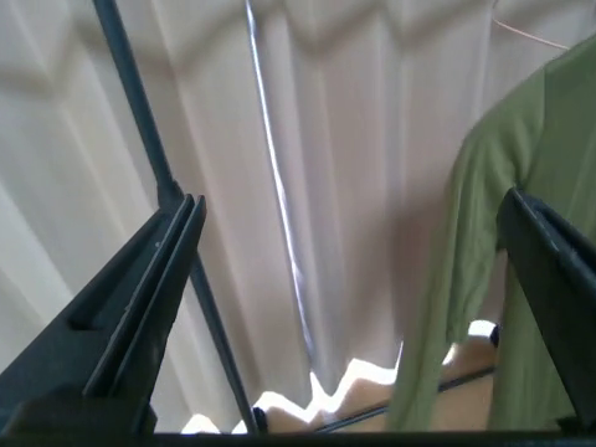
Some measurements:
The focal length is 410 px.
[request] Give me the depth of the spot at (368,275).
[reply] 34.4 in
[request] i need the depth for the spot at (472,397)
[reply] 39.1 in
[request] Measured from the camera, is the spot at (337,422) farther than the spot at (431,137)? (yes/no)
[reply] yes
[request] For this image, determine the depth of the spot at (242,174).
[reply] 25.8 in
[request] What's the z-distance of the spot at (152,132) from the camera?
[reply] 16.1 in
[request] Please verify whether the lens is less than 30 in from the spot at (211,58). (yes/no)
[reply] yes
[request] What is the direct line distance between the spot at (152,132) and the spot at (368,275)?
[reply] 23.3 in
